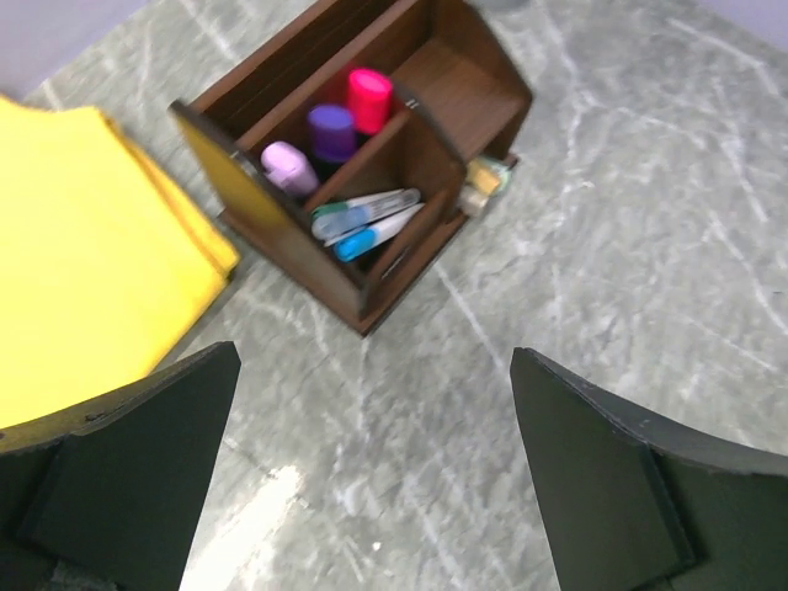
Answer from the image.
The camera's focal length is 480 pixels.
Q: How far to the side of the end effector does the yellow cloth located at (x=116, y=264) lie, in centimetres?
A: 18 centimetres to the left to line up with the yellow cloth located at (x=116, y=264).
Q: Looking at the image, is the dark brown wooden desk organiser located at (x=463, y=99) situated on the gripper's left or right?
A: For the dark brown wooden desk organiser located at (x=463, y=99), it's right.
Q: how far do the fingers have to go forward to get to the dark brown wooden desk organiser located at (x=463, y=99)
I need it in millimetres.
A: Close to 228 millimetres.
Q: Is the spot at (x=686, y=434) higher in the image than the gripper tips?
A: No.
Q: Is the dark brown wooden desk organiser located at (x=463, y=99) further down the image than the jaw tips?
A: No.
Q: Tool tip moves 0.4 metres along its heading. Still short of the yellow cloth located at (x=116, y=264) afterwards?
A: No
